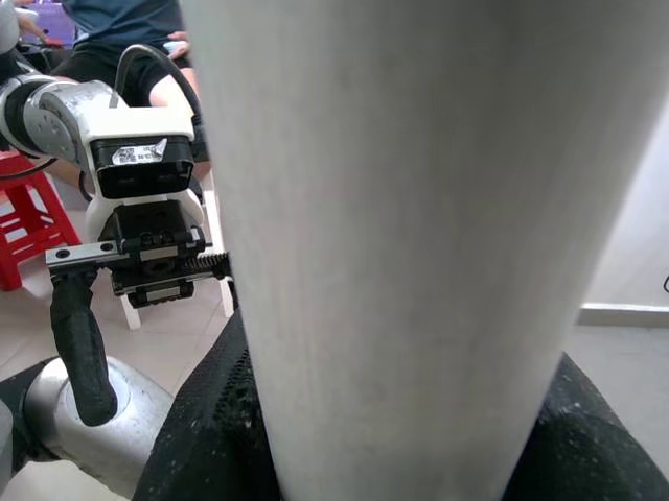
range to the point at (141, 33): 37.5 inches
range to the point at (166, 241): 8.3 inches
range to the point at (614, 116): 1.6 inches
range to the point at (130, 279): 8.5 inches
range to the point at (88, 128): 8.0 inches
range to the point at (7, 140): 13.6 inches
